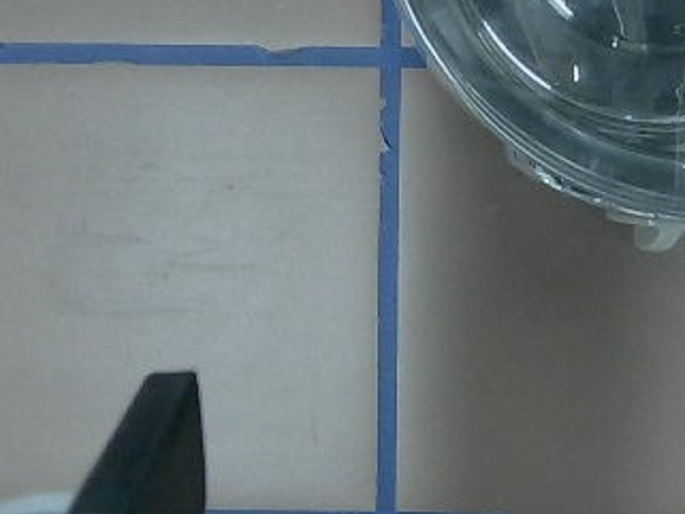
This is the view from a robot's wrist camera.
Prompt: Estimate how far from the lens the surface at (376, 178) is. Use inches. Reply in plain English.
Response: In this image, the depth of the surface at (376, 178) is roughly 19.0 in.

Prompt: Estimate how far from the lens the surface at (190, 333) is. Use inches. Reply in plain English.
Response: In this image, the depth of the surface at (190, 333) is roughly 20.2 in.

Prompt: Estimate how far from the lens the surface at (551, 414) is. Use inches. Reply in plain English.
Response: In this image, the depth of the surface at (551, 414) is roughly 19.9 in.

